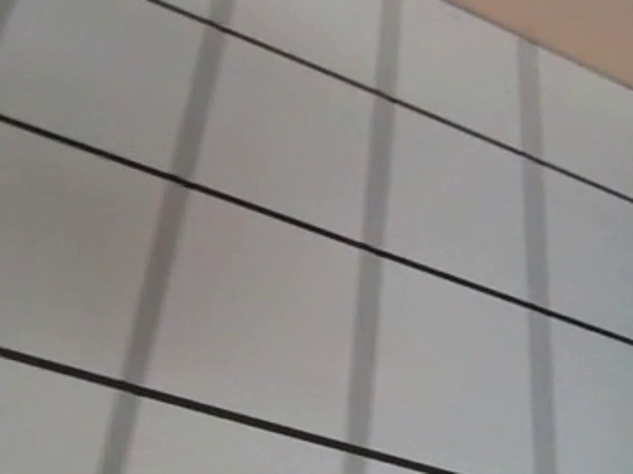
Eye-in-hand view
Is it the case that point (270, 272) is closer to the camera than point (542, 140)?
Yes.
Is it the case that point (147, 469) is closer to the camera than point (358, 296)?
Yes.
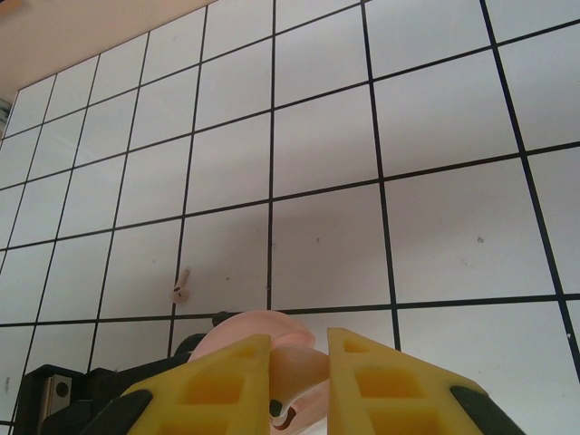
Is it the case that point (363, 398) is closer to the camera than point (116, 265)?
Yes.
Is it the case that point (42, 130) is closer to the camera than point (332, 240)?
No.
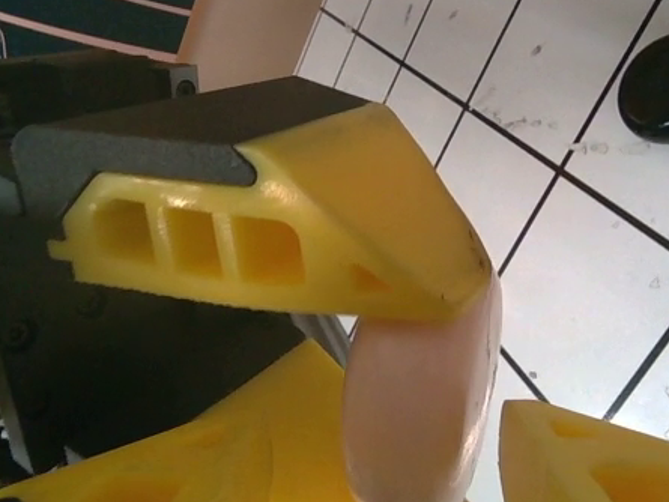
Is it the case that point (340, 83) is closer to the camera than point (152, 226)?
No.
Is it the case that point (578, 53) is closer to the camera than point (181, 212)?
No.
